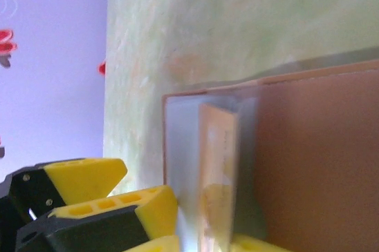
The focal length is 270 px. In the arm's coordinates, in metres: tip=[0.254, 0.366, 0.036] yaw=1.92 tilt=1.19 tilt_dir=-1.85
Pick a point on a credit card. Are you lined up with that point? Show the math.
Credit card: pixel (216, 154)
Going straight down, the gripper lands at: (219, 244)
Offset right in the picture ≈ -0.008 m
Offset up in the picture ≈ 0.033 m
Picture right, in the arm's axes = (cos(yaw), sin(yaw)) = (cos(1.92), sin(1.92)) = (-0.342, 0.940)
Picture up, in the arm's axes = (-sin(yaw), cos(yaw)) = (-0.940, -0.342)
Move = offset right · picture right + offset up · picture up = -0.008 · (-0.342, 0.940) + 0.033 · (-0.940, -0.342) = (-0.028, -0.019) m
Goal = tip + move = (0.254, 0.366) + (-0.028, -0.019) = (0.226, 0.347) m
Distance to move = √((-0.028)² + (-0.019)²) = 0.034 m
Lined up (within 0.02 m)? 0.034 ≥ 0.02, so no
